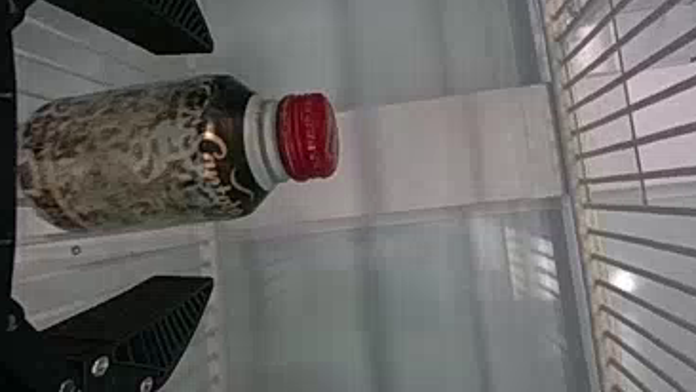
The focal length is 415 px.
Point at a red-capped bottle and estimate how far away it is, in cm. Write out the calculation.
Location: (143, 155)
Edges: (168, 81), (186, 223)
Span in the image = √((186 - 168)² + (223 - 81)²) = 143 px
Actual span ≈ 6.0 cm
Depth = focal length × actual span / span in the image = 415 × 6.0 / 143 = 17.4 cm
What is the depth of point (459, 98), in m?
0.310
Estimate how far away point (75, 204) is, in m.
0.168
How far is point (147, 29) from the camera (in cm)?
14.5
